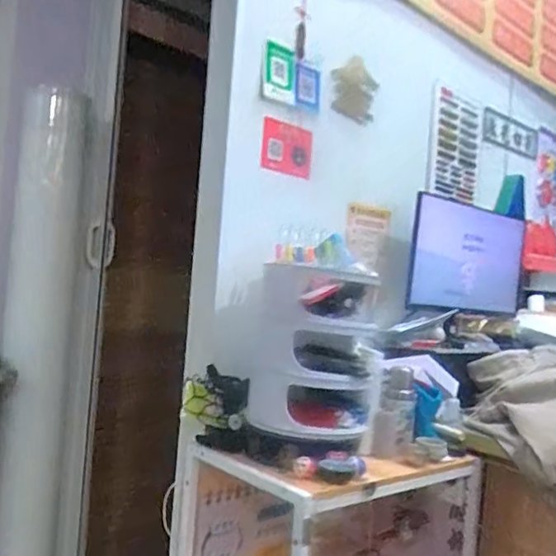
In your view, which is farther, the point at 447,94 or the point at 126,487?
the point at 126,487

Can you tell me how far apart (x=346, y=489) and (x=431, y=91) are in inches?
44.51

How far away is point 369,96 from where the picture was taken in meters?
1.466

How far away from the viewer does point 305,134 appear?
1.387 m

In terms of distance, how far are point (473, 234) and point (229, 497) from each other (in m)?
0.966

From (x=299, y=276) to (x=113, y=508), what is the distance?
4.792 ft

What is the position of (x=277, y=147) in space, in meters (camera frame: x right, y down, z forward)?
(-0.001, -0.303, 1.338)

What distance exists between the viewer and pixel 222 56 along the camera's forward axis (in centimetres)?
117.4

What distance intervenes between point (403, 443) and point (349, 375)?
270 mm

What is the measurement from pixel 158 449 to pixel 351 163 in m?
1.346

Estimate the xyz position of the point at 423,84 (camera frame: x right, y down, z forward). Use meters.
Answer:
(0.405, -0.538, 1.607)

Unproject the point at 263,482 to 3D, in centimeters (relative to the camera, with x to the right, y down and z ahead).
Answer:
(-2.5, 36.0, 102.1)

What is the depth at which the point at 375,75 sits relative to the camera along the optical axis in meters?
1.469

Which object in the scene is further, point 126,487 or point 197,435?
point 126,487

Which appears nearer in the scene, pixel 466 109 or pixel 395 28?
pixel 395 28

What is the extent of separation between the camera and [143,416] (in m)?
2.223

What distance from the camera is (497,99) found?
1856 mm

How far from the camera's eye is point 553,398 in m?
1.288

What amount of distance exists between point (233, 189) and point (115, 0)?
1051mm

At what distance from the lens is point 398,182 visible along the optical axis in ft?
5.212

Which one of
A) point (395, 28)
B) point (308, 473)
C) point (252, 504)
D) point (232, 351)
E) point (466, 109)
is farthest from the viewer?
point (466, 109)

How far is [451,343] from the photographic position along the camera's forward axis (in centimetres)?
152.3

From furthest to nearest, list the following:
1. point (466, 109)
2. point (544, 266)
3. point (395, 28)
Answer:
point (544, 266) > point (466, 109) > point (395, 28)
